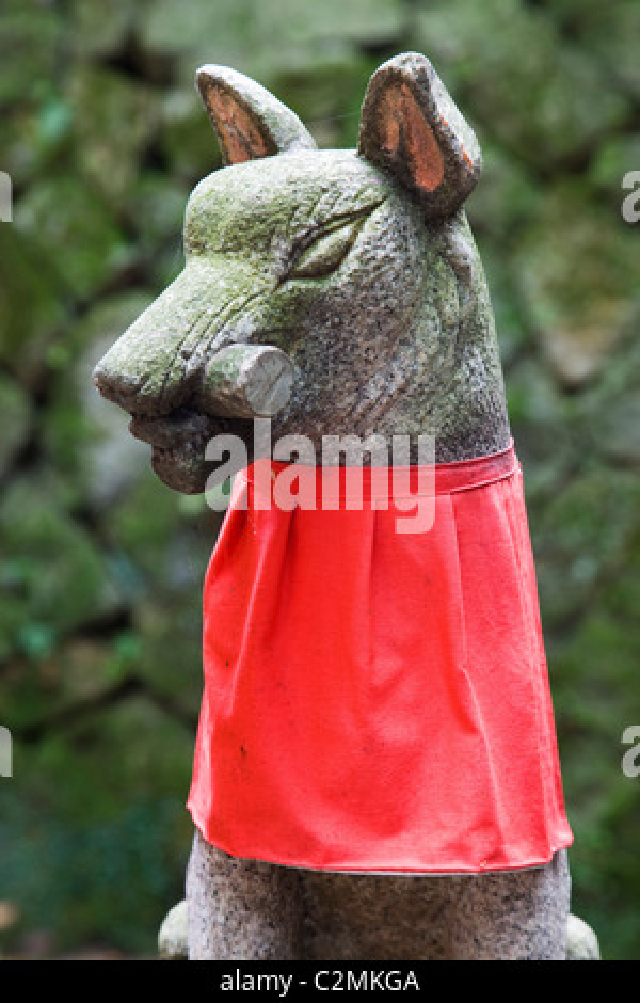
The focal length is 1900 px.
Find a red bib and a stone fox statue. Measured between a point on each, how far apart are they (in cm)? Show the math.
Red bib: at (380, 679), depth ≈ 126.0 cm
Stone fox statue: at (350, 605), depth ≈ 126.4 cm
Difference across the image ≈ 5.3 cm
Depth difference = 126.4 - 126.0 = 0.4 cm
Distance = √(difference across the image² + depth difference²) = √(5.3² + 0.4²) = 5.3 cm
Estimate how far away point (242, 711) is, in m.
1.285
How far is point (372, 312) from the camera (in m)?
1.222
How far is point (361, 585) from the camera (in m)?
1.260
